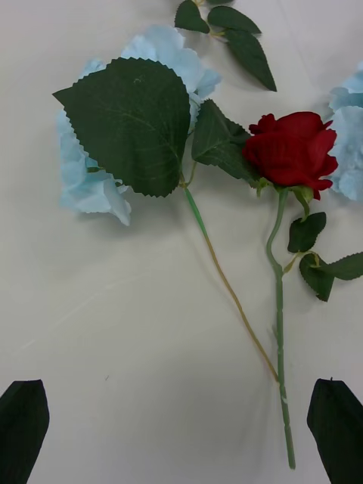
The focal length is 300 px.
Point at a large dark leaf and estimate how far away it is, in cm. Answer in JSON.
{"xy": [140, 123], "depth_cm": 18.8}
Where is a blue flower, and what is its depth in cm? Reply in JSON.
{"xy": [347, 104], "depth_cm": 28.0}
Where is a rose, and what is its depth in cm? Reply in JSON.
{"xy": [295, 148], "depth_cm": 23.5}
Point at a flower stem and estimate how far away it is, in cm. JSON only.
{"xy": [283, 195], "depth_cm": 29.3}
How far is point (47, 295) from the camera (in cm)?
23.5
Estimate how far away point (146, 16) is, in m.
0.282
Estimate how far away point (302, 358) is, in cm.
28.8
